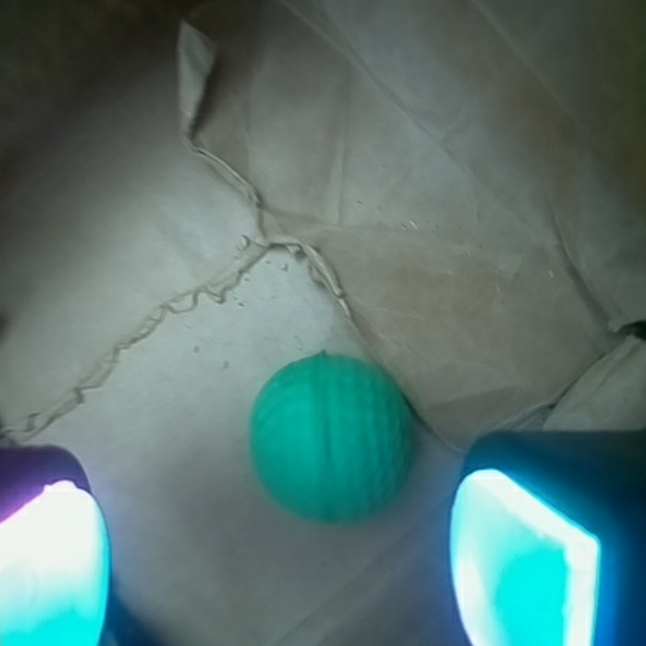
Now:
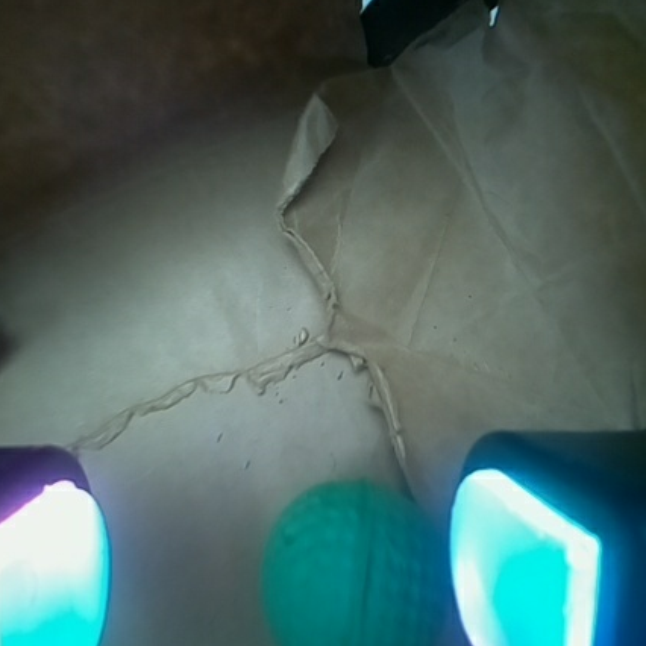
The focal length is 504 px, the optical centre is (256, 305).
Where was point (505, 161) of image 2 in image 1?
[381, 31]
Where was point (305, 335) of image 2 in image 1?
[246, 241]
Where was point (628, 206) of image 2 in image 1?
[493, 37]
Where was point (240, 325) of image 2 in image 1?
[188, 248]
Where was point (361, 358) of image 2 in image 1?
[296, 245]
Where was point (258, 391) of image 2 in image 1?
[219, 300]
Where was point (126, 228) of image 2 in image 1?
[68, 194]
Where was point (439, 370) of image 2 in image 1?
[369, 237]
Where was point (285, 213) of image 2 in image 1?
[193, 136]
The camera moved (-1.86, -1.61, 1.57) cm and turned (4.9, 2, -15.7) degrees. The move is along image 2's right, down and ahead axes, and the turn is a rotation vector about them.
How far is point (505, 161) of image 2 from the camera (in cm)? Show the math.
In image 1: (381, 31)
Lens distortion: too large to triangulate
Depth by eye ≈ 13.6 cm
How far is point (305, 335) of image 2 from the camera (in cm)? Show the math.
In image 1: (246, 241)
Lens distortion: small
With the camera's turn undone = (246, 241) rotated by (-4.9, -2, 15.7) degrees = (240, 281)
Parallax in x = 240 - 305 = -65 px
Pixels from centre = 240 - 256 = -16 px
Depth = (focal length · move right - pixels from centre · move ahead) / parallax = (504 · (-1.86) - (-16) · 1.57) / (-65) = (-937.44 - (-25.12)) / (-65) = -912.32 / (-65) = 14.0 cm
